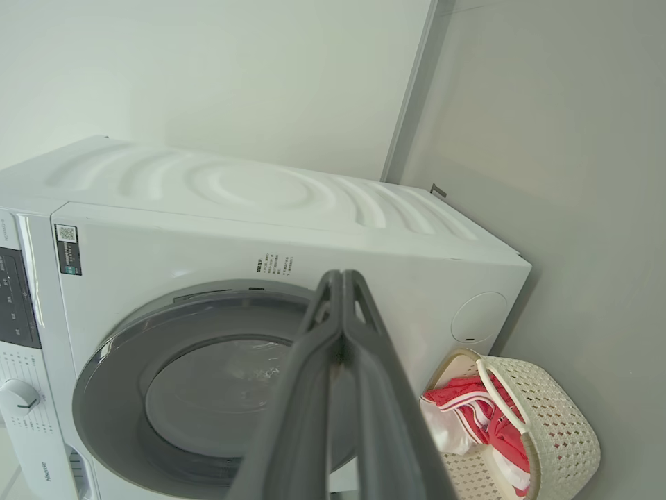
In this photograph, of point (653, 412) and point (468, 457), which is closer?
point (653, 412)

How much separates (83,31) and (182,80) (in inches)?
9.15

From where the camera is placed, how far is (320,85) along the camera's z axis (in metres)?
0.920

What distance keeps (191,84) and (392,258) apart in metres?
0.738

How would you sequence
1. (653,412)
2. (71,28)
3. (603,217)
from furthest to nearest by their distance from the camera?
(71,28) → (603,217) → (653,412)

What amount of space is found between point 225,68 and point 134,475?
894 mm

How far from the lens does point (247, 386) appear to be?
54.1 cm

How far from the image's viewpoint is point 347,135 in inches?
38.74

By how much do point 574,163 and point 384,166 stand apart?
582 millimetres

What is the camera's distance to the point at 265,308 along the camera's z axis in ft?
1.444

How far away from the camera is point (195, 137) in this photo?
927mm

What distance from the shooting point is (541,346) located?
520mm

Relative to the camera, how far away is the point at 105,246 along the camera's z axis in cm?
40.6

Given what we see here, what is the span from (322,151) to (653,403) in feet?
2.864

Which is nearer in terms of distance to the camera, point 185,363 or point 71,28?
point 185,363

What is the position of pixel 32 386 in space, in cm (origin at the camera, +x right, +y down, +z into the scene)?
(-45.7, 20.6, 48.0)

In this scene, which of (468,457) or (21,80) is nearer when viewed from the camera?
(468,457)

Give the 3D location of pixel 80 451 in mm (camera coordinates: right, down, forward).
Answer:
(-430, 342, 531)

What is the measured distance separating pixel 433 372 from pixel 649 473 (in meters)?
0.284

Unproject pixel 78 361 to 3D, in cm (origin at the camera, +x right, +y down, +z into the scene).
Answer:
(-36.6, 15.9, 46.4)

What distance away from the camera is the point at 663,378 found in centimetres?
36.3

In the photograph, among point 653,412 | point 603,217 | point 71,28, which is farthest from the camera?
point 71,28

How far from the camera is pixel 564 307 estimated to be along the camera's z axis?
0.489m
